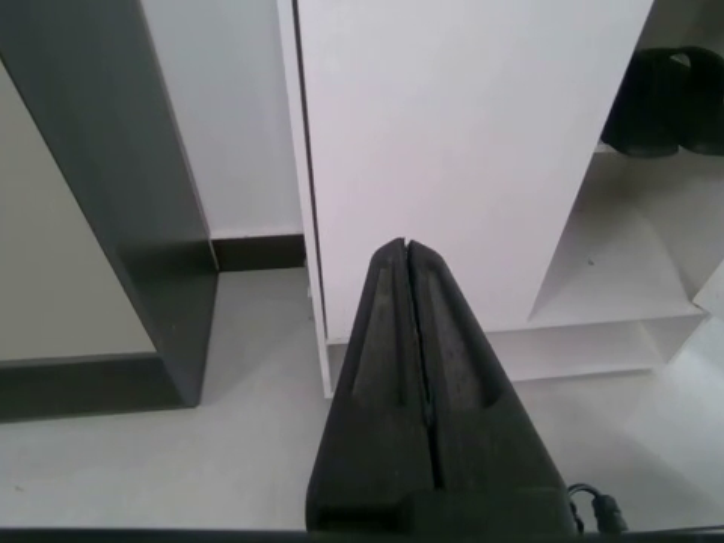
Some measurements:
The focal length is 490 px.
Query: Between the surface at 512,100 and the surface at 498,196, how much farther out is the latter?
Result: Something like 65 mm.
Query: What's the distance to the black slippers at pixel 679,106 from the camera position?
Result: Roughly 487 mm.
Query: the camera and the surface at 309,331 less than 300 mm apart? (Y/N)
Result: N.
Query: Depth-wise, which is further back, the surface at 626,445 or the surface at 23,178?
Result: That's the surface at 626,445.
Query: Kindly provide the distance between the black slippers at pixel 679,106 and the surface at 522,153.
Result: 220 mm
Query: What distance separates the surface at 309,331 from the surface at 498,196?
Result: Roughly 383 mm in a straight line.
